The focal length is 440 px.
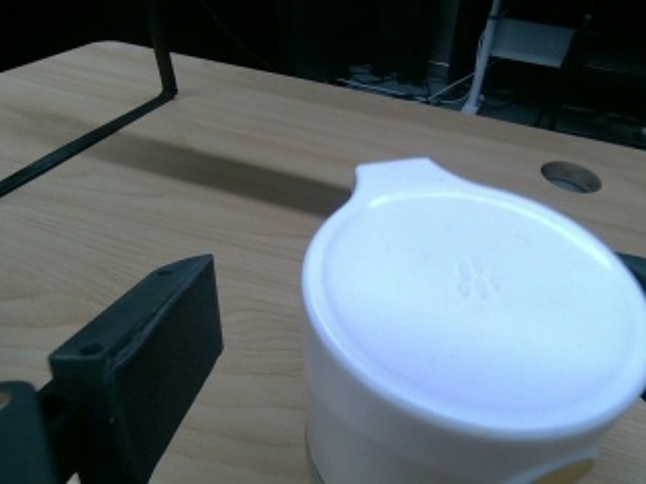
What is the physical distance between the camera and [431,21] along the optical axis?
82.01 inches

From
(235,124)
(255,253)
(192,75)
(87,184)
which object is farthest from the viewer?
(192,75)

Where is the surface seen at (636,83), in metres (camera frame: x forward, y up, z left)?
(1.207, 0.470, -0.928)

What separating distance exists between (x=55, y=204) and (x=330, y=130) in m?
0.21

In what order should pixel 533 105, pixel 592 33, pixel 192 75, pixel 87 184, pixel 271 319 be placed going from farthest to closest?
pixel 533 105, pixel 592 33, pixel 192 75, pixel 87 184, pixel 271 319

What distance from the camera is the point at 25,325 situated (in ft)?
0.71

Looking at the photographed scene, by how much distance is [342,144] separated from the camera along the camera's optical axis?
0.36 meters

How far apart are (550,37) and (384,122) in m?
1.69

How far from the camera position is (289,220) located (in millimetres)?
284

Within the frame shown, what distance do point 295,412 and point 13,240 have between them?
192 mm

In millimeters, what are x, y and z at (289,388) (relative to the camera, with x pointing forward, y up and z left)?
(194, -64, 14)

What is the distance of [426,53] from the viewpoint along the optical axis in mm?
2169

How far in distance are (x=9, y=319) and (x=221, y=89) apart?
0.29 m

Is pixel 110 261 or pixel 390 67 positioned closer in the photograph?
pixel 110 261

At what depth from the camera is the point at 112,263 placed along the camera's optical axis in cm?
25.0

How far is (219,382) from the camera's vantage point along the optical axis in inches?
7.74

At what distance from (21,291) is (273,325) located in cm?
12.7

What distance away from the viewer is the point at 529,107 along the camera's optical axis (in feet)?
6.43

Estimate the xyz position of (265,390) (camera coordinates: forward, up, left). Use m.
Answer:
(0.194, -0.064, 0.024)

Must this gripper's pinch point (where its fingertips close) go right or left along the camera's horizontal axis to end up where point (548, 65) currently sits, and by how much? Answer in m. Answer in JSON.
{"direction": "right", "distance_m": 0.910}

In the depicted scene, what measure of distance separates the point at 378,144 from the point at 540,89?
6.291ft

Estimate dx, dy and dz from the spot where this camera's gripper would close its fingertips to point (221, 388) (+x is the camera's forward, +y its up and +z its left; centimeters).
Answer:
(8.3, -5.7, 6.3)

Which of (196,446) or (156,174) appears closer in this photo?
(196,446)

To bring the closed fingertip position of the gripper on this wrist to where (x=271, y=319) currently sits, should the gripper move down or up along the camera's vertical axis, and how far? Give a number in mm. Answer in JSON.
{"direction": "down", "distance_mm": 32}

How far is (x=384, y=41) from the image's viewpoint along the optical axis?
7.091 feet

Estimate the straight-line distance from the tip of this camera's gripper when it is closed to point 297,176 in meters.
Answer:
0.22
